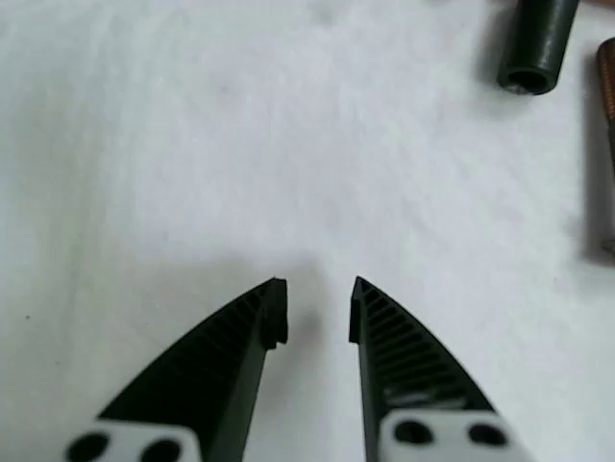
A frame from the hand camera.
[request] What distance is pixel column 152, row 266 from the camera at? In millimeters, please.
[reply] 145 millimeters.
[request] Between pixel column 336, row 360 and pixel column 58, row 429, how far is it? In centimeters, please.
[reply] Straight line: 9.2 centimeters.
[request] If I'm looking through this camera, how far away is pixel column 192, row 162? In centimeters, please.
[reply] It's 14.9 centimeters away.
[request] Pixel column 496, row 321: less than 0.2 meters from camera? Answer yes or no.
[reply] yes
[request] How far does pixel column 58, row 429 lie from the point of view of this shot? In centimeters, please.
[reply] Depth: 13.9 centimeters.
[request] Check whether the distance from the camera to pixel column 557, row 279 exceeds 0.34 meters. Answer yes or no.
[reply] no
